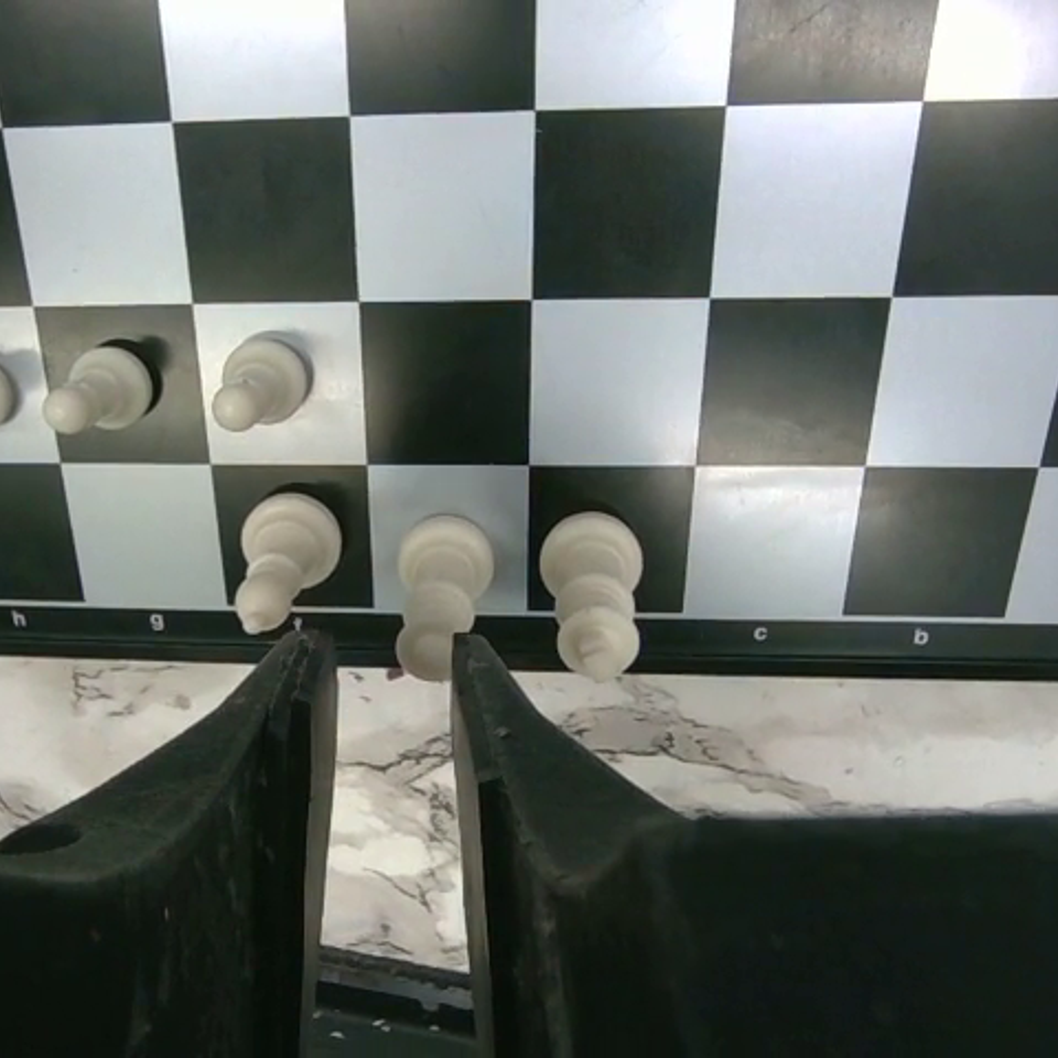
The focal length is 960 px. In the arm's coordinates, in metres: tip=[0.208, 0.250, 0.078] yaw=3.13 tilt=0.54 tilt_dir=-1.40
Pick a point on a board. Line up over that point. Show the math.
Board: pixel (843, 285)
Where the gripper would land: (412, 589)
Error right in the image ≈ 0.074 m
Error up in the image ≈ 0.053 m
Image right, in the arm's axes = (cos(yaw), sin(yaw)) = (cos(3.13), sin(3.13)) = (-1.000, 0.012)
Image up, in the arm's axes = (-sin(yaw), cos(yaw)) = (-0.012, -1.000)
Move = error right × image right + error up × image up = 0.074 × (-1.000, 0.012) + 0.053 × (-0.012, -1.000) = (-0.075, -0.052) m
Target = tip + move = (0.208, 0.250) + (-0.075, -0.052) = (0.133, 0.198) m
Length of the move = √((-0.075)² + (-0.052)²) = 0.091 m
Lined up before the move (within 0.02 m)? 0.091 ≥ 0.02, so no
